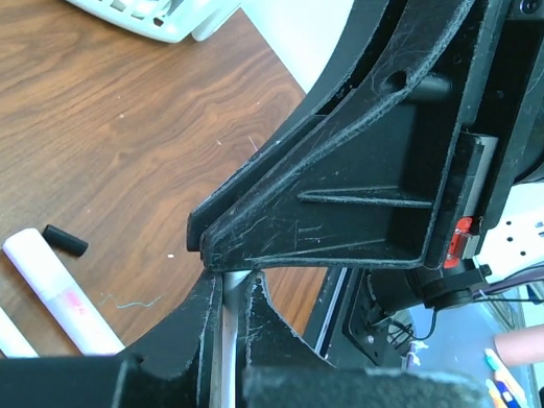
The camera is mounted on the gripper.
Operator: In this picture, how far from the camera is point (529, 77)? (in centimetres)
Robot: 12.9 cm
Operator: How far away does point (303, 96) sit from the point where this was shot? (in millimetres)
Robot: 679 mm
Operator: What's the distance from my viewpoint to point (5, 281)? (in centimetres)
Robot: 24.7 cm
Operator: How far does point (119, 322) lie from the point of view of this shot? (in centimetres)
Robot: 28.9 cm
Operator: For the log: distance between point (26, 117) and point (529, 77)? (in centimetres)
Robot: 32.2 cm
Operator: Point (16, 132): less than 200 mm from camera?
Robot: No
